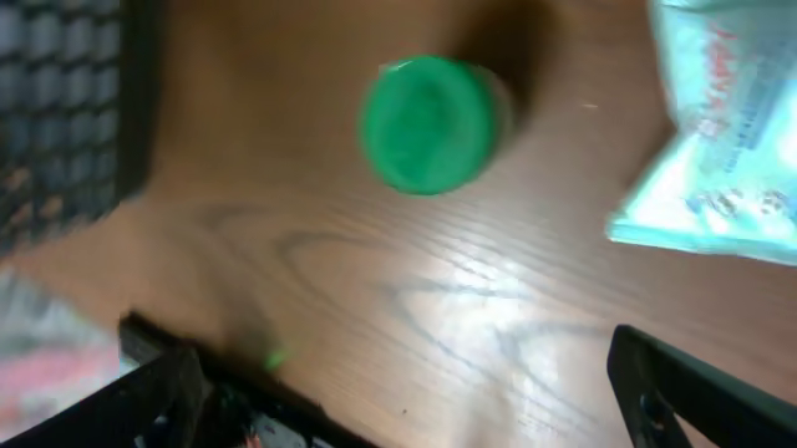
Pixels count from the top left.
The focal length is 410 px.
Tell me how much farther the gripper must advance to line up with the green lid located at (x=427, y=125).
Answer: 0.113 meters or so.
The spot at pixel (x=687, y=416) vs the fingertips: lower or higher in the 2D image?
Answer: The spot at pixel (x=687, y=416) is lower in the 2D image.
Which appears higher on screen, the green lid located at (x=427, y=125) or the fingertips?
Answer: The green lid located at (x=427, y=125) is higher in the shot.
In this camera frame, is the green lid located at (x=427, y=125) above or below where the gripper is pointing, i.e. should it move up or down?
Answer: Nudge it up.
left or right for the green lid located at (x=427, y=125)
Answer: That's right.
